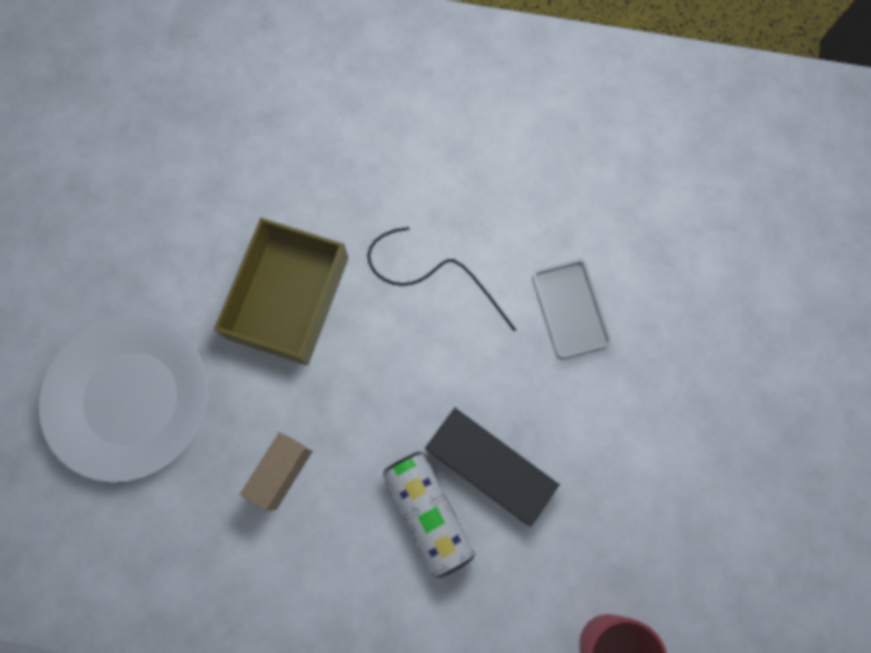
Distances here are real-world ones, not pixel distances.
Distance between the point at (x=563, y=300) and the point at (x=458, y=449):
23.4 centimeters
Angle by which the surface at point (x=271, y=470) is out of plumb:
90°
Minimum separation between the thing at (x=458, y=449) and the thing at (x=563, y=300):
12.8 centimeters
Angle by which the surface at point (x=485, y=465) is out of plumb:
90°
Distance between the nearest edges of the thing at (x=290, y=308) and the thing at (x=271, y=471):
8.8 centimeters
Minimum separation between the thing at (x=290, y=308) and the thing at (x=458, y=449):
17.5 centimeters
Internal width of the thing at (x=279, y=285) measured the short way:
10.0 centimeters
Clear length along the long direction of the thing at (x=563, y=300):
10.9 centimeters
